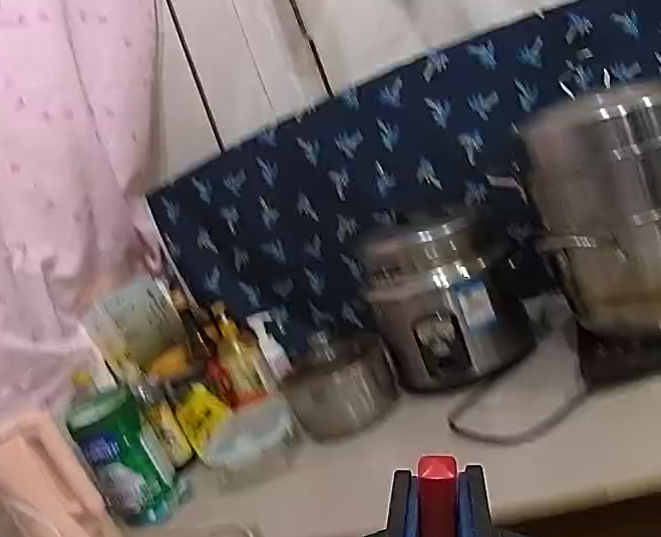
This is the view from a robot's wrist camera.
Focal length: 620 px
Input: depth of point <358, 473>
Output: 0.839 m from the camera.
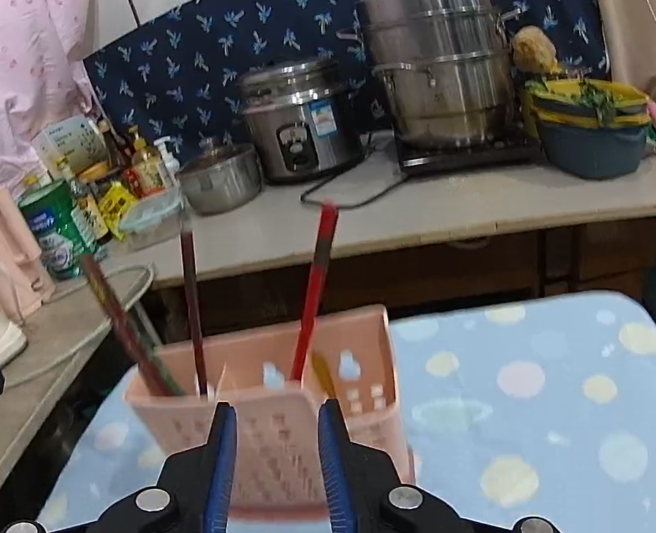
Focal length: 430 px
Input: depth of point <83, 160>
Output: 1.083 m from the camera.
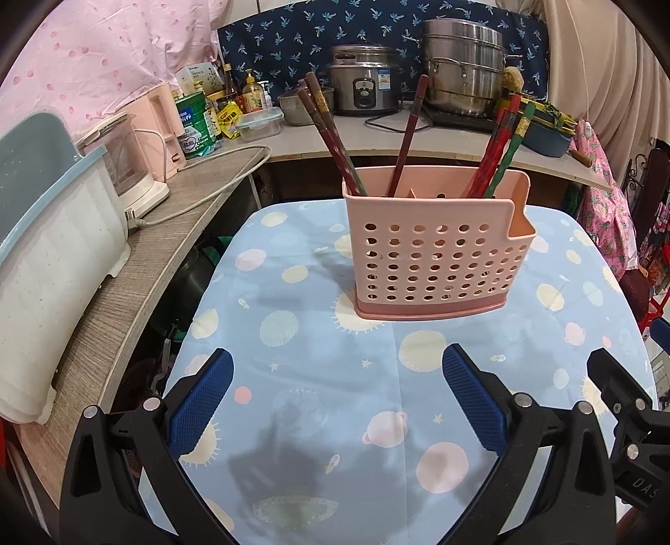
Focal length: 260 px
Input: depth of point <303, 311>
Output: 0.295 m from the camera.
